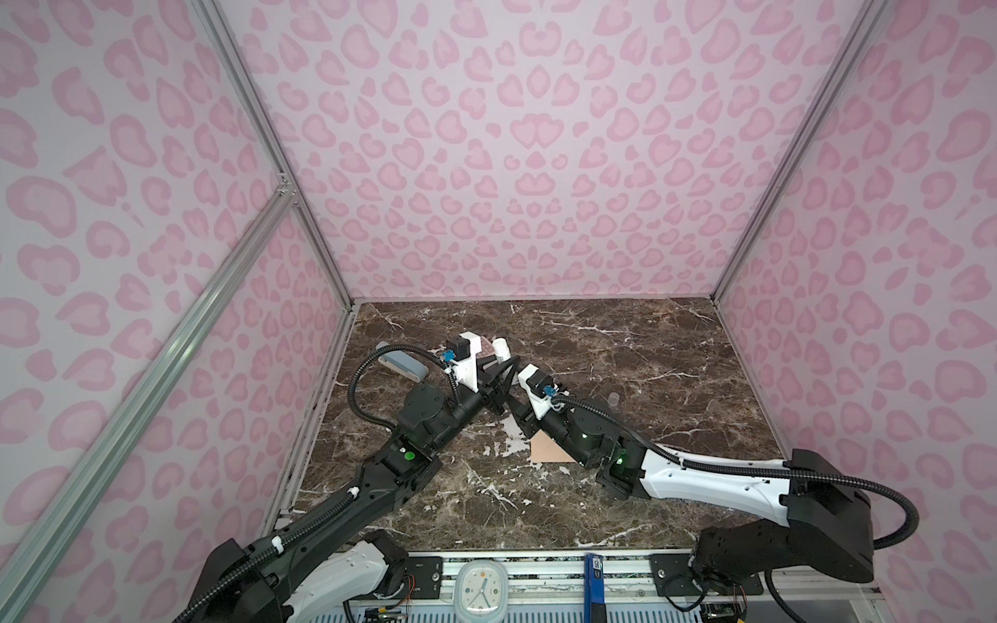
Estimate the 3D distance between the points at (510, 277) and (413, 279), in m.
0.306
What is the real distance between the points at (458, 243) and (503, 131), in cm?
33.3
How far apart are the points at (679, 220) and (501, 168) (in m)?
0.507
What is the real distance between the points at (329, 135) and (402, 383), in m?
0.617
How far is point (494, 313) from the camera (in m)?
1.203
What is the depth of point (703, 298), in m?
1.240
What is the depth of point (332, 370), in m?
1.095
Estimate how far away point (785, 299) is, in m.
0.983
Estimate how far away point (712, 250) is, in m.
1.141
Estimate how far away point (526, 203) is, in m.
1.025
